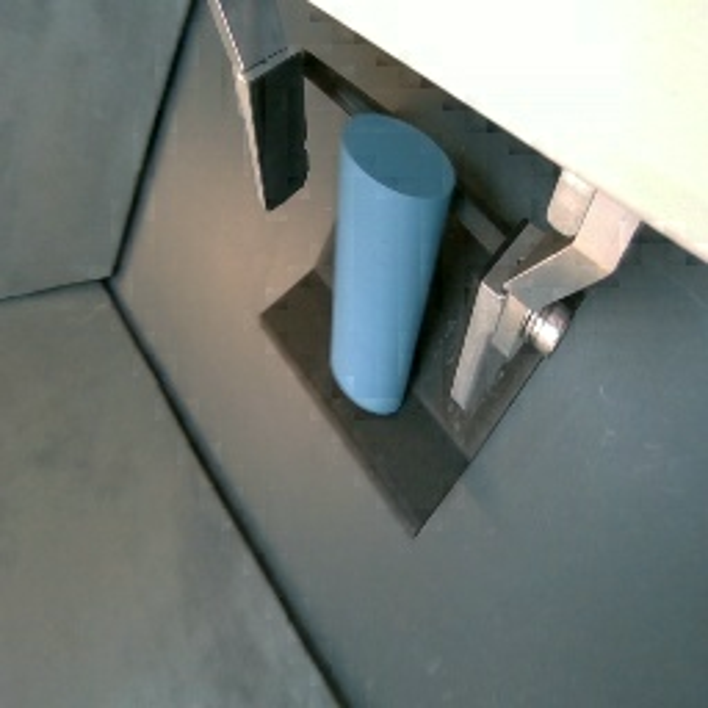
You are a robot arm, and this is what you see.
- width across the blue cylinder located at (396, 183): 3.9 cm
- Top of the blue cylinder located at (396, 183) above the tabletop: 8.7 cm
